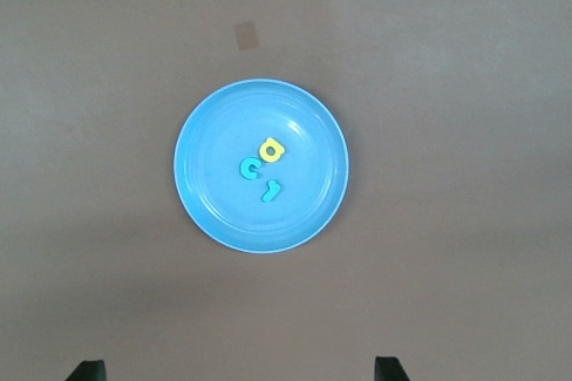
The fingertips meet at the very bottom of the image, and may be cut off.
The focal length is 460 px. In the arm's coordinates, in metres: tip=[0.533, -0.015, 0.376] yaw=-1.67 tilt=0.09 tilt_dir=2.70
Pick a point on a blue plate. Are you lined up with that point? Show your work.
Blue plate: pixel (261, 157)
Spot straight below the gripper: (272, 195)
Error right in the picture ~ -0.012 m
Error up in the picture ~ 0.045 m
Picture right, in the arm's axes = (cos(yaw), sin(yaw)) = (cos(-1.67), sin(-1.67)) = (-0.099, -0.995)
Picture up, in the arm's axes = (-sin(yaw), cos(yaw)) = (0.995, -0.099)
Move = error right * picture right + error up * picture up = -0.012 * (-0.099, -0.995) + 0.045 * (0.995, -0.099) = (0.046, 0.007) m
Target = tip + move = (0.533, -0.015) + (0.046, 0.007) = (0.579, -0.008) m
Distance to move = sqrt(0.046**2 + 0.007**2) = 0.047 m
Lined up (within 0.02 m)? 0.047 >= 0.02, so no
